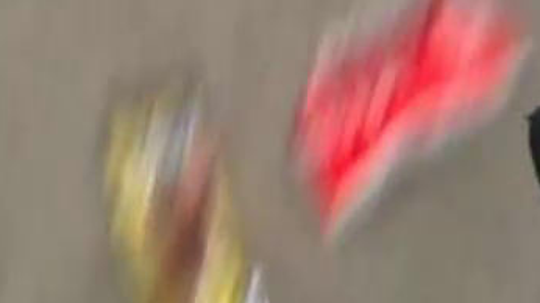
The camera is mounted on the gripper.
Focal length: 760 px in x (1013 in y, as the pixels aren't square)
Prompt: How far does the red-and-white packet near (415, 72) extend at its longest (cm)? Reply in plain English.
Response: Measured along its longest side, the red-and-white packet near (415, 72) is about 16.3 cm.

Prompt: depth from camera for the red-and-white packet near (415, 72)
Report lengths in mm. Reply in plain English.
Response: Relative to the camera, the red-and-white packet near (415, 72) sits at a depth of 489 mm.

